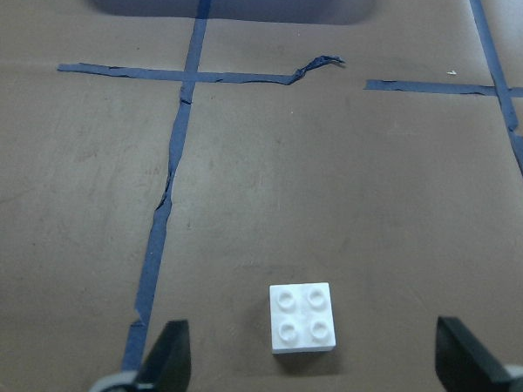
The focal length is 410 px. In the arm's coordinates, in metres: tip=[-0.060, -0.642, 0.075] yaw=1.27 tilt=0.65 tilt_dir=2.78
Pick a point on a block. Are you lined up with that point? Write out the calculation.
Block: at (299, 307)
Going straight down, the gripper lands at: (301, 348)
Error right in the image ≈ -0.001 m
Error up in the image ≈ 0.020 m
Image right, in the arm's axes = (cos(yaw), sin(yaw)) = (cos(1.27), sin(1.27)) = (0.296, 0.955)
Image up, in the arm's axes = (-sin(yaw), cos(yaw)) = (-0.955, 0.296)
Move = error right · image right + error up · image up = -0.001 · (0.296, 0.955) + 0.020 · (-0.955, 0.296) = (-0.019, 0.005) m
New position = tip + move = (-0.060, -0.642) + (-0.019, 0.005) = (-0.079, -0.637) m
Length of the move = √((-0.019)² + 0.005²) = 0.01965 m
Lined up (within 0.02 m)? 0.01965 < 0.02, so yes
